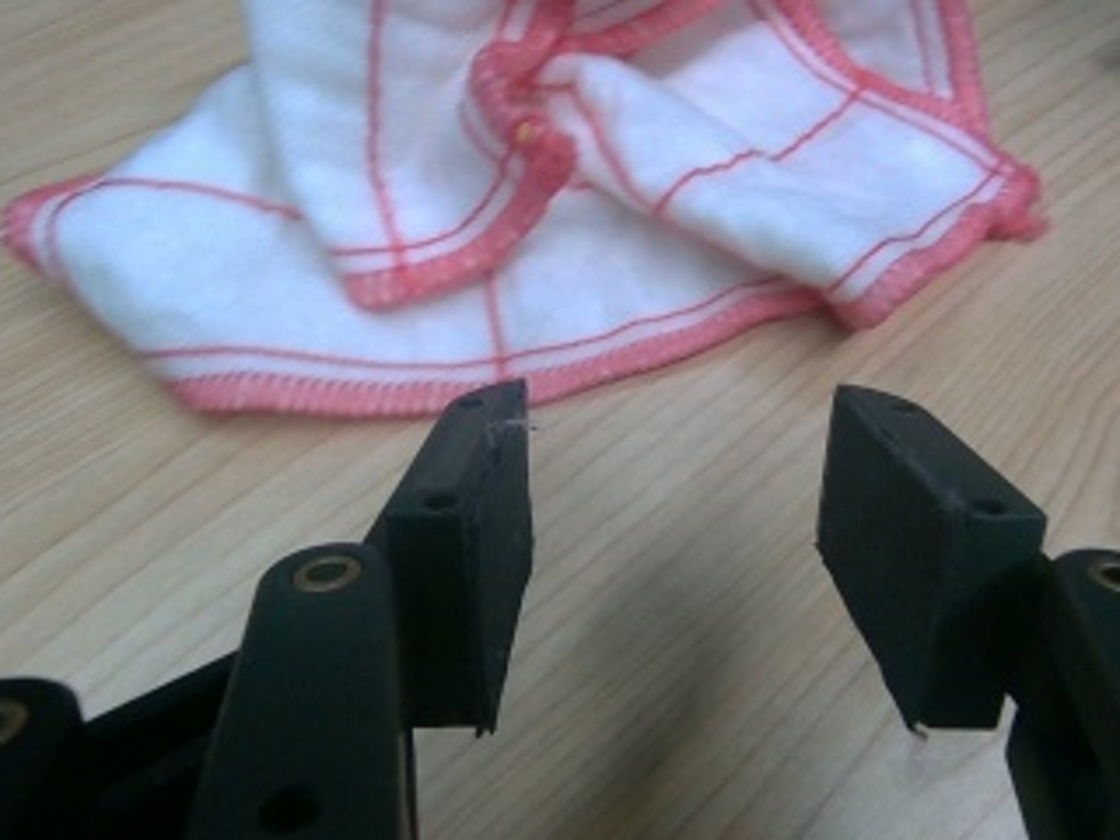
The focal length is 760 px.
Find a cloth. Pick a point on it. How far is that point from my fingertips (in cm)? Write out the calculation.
Where the fingertips would meet: pixel (674, 471), depth: about 11.4 cm
Cloth: pixel (481, 194), depth: about 14.7 cm
Ahead = object depth - fingertip depth = 14.7 - 11.4 = 3.3 cm
Right of the fingertips: about -3.4 cm
Down from the fingertips: about -5.1 cm
Distance = sqrt(ahead^2 + right^2 + down^2) = sqrt(3.3^2 + (-3.4)^2 + (-5.1)^2) = 7.0 cm
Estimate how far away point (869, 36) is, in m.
0.19
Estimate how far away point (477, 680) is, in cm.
7.7
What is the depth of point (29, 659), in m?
0.12
